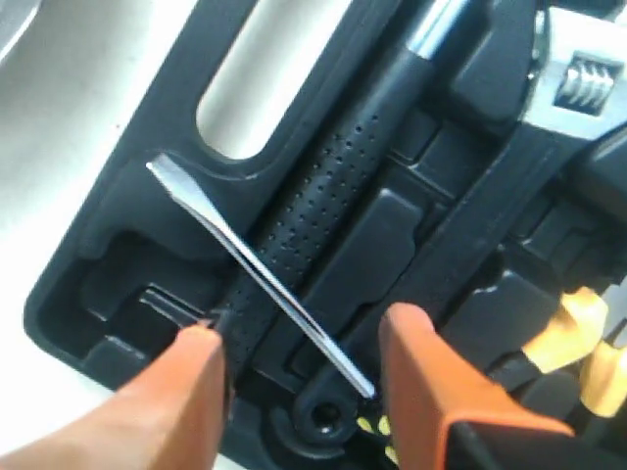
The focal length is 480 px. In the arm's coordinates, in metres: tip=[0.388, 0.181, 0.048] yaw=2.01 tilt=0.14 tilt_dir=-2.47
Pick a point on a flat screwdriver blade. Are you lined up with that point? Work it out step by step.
Flat screwdriver blade: pixel (246, 257)
Going straight down, the gripper lands at: (312, 296)
Gap right in the image ~ -0.019 m
Gap up in the image ~ 0.016 m
Image right, in the arm's axes = (cos(yaw), sin(yaw)) = (cos(2.01), sin(2.01)) = (-0.425, 0.905)
Image up, in the arm's axes = (-sin(yaw), cos(yaw)) = (-0.905, -0.425)
Move = gap right * image right + gap up * image up = -0.019 * (-0.425, 0.905) + 0.016 * (-0.905, -0.425) = (-0.006, -0.024) m
Goal = tip + move = (0.388, 0.181) + (-0.006, -0.024) = (0.382, 0.157) m
Distance to move = sqrt((-0.006)**2 + (-0.024)**2) = 0.025 m
Lined up (within 0.02 m)? 0.025 >= 0.02, so no
